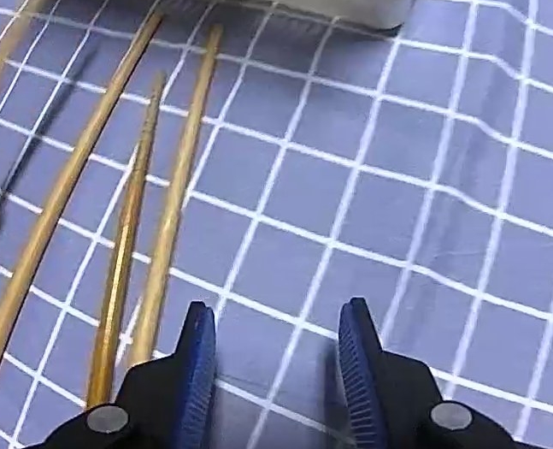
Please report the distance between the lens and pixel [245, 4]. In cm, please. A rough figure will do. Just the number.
20

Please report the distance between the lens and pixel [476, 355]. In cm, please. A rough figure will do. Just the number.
15

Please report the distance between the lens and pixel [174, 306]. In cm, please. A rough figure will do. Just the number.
17

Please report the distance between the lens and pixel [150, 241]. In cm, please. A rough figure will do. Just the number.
18

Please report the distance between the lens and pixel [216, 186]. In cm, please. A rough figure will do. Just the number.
18

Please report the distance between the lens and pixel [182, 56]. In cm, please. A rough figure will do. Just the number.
20

